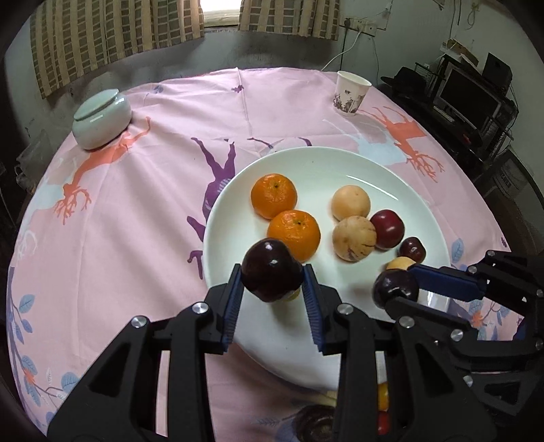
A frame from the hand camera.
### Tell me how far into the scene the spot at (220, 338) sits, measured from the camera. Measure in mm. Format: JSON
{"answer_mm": 65}

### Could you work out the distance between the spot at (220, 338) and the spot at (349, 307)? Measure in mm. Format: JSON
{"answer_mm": 53}

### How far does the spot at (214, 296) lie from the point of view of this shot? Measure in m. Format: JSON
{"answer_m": 0.089}

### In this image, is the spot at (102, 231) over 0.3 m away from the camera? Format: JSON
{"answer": false}

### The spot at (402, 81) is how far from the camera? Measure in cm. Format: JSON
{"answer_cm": 83.6}

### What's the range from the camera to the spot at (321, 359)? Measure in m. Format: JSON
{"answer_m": 0.136}

